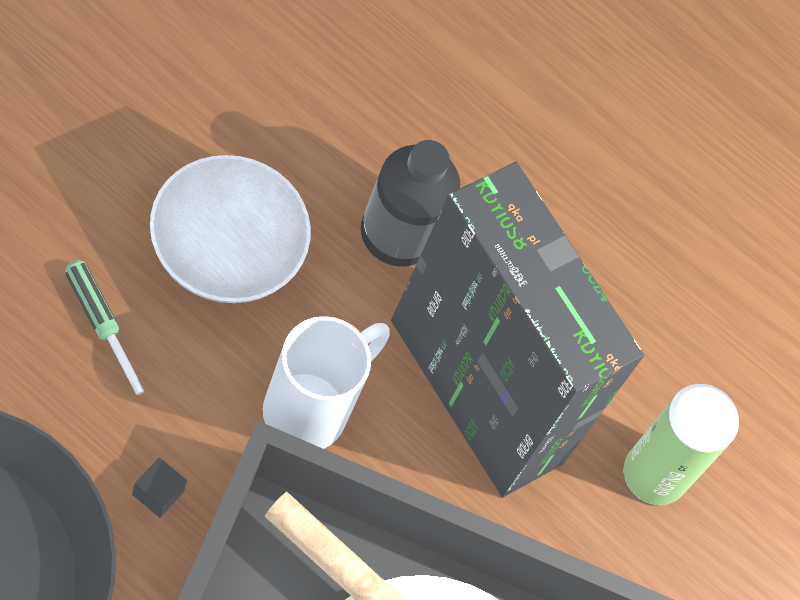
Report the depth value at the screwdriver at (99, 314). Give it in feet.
~5.7 ft

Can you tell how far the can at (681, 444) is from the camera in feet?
~5.5 ft

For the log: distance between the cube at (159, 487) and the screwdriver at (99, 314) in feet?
~0.5 ft

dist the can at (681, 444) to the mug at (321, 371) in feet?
~0.9 ft

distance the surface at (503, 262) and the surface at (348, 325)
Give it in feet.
~0.5 ft

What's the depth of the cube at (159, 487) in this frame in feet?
~5.6 ft

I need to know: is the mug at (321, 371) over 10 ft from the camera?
nope

